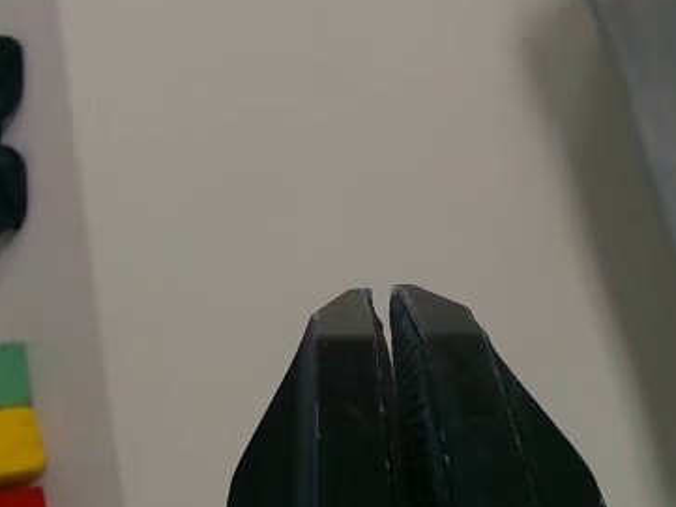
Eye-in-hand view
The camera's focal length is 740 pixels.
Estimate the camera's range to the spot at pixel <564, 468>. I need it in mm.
~66 mm

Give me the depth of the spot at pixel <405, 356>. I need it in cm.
~8.0 cm

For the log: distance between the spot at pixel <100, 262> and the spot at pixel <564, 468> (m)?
~0.347 m

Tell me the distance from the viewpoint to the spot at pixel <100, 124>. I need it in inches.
~15.3 in

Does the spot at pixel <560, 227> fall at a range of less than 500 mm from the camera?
Yes

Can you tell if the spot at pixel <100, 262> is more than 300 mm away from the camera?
Yes

